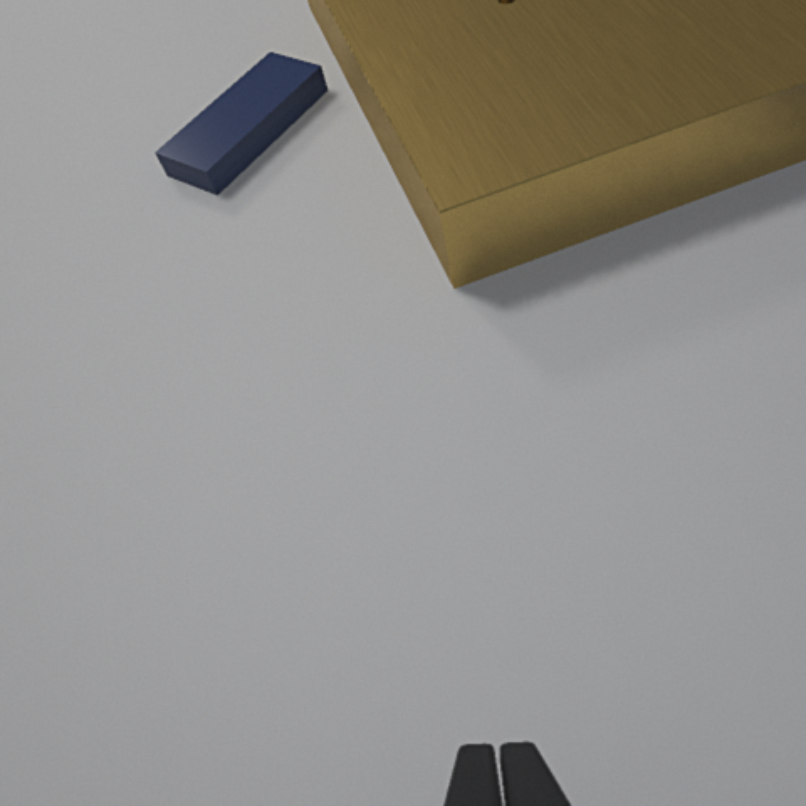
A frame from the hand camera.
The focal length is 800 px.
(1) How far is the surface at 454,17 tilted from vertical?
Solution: 90°
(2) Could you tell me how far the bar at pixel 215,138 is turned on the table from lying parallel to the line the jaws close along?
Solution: 55°
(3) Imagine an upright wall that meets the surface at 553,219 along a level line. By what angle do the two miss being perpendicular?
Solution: 90°
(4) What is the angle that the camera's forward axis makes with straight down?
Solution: 36°
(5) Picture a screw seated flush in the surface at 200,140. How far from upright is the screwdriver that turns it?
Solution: 0°
